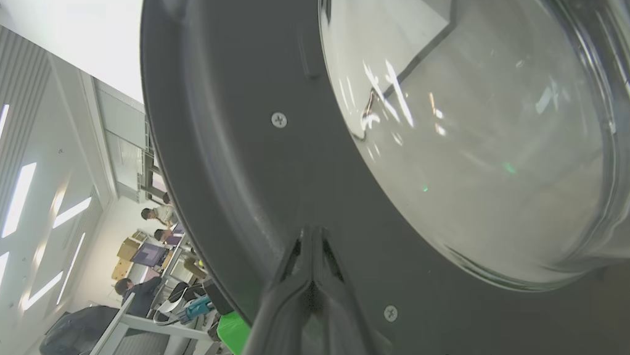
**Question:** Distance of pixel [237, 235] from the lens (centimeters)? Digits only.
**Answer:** 13.7

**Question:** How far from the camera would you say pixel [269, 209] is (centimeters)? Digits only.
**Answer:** 13.5

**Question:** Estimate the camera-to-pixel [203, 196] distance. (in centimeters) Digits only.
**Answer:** 13.5

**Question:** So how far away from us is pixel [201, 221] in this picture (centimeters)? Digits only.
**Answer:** 13.3

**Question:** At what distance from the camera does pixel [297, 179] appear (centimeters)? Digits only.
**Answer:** 14.3

